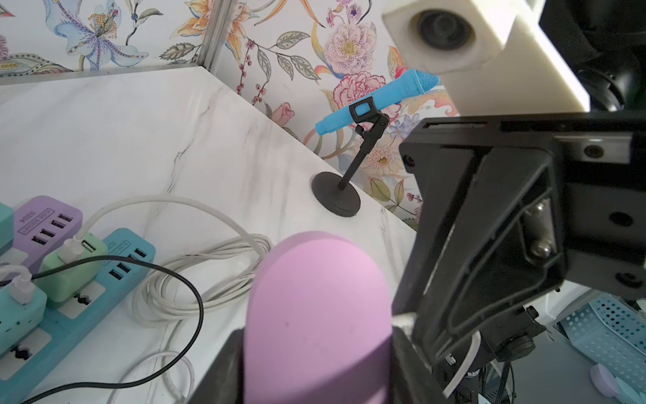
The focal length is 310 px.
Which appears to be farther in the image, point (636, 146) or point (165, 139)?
point (165, 139)

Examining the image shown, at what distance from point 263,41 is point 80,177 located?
526 mm

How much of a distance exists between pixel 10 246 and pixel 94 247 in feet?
0.26

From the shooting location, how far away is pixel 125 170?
0.43m

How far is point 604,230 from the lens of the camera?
12.2 centimetres

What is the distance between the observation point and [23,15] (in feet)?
1.38

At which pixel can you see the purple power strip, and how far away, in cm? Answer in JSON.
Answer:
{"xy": [35, 221], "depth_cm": 29.4}

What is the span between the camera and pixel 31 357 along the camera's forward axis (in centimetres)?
23.6

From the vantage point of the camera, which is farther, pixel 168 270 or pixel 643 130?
pixel 168 270

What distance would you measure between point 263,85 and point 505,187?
2.522 feet

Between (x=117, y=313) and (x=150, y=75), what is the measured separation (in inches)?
18.98

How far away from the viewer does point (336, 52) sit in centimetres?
69.4

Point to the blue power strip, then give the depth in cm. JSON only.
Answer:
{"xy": [122, 237], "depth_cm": 33.0}

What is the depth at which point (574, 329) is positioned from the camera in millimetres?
712

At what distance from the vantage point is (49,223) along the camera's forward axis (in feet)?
0.99

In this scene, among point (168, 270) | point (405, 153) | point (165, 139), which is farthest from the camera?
point (165, 139)

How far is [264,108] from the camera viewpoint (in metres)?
0.82

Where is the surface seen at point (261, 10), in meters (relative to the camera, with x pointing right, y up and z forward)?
(-0.151, 0.441, 0.717)

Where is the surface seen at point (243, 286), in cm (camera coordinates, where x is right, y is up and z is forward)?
(-10.1, -9.8, 39.8)
